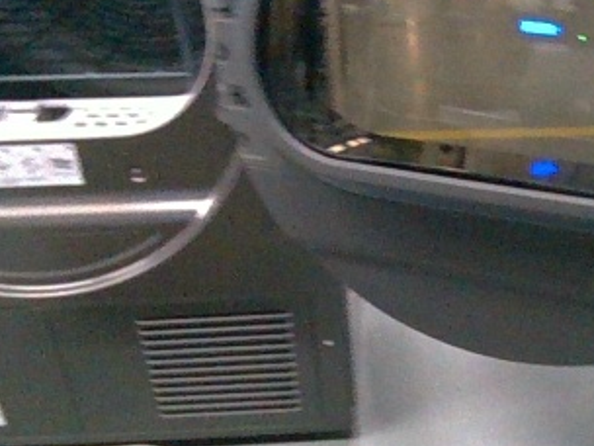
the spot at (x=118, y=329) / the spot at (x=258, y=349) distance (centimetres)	14.5
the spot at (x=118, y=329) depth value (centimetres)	83.1
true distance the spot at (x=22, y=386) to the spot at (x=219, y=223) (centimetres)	30.0
